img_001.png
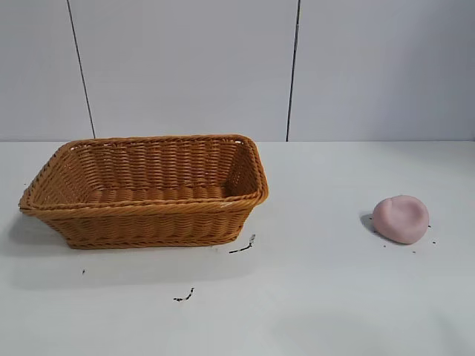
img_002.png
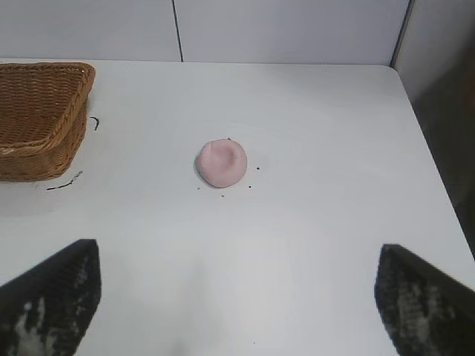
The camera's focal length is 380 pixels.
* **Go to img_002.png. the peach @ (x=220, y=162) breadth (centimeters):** 6.9
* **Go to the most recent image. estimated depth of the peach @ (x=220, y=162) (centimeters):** 50.0
